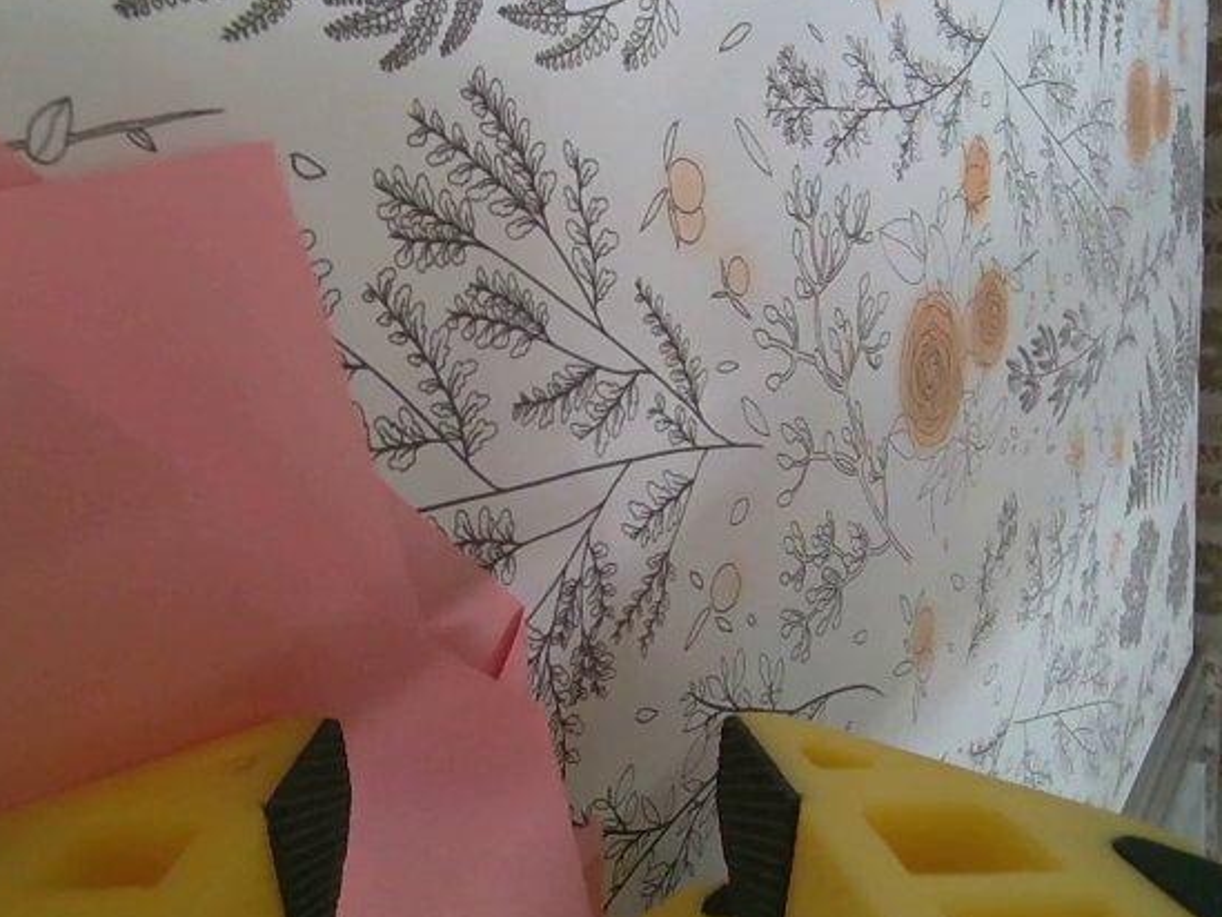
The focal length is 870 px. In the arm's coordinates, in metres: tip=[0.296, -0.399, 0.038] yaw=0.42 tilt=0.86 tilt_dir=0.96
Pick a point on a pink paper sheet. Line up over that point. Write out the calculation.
Pink paper sheet: pixel (7, 479)
Where the gripper would land: (421, 708)
Error right in the picture ~ -0.045 m
Error up in the picture ~ 0.032 m
Picture right, in the arm's axes = (cos(yaw), sin(yaw)) = (cos(0.42), sin(0.42)) = (0.913, 0.408)
Picture up, in the arm's axes = (-sin(yaw), cos(yaw)) = (-0.408, 0.913)
Move = error right * picture right + error up * picture up = -0.045 * (0.913, 0.408) + 0.032 * (-0.408, 0.913) = (-0.054, 0.011) m
New position = tip + move = (0.296, -0.399) + (-0.054, 0.011) = (0.242, -0.388) m
Length of the move = sqrt((-0.054)**2 + 0.011**2) = 0.055 m
Lined up already (within 0.02 m)? 0.055 >= 0.02, so no
